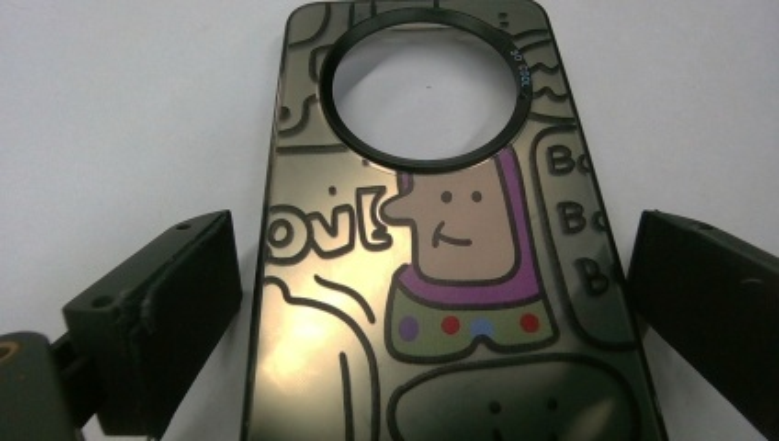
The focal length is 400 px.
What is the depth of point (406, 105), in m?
0.119
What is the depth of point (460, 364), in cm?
7.7
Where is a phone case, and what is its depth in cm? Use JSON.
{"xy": [445, 326], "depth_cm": 8.0}
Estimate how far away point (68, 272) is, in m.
0.100
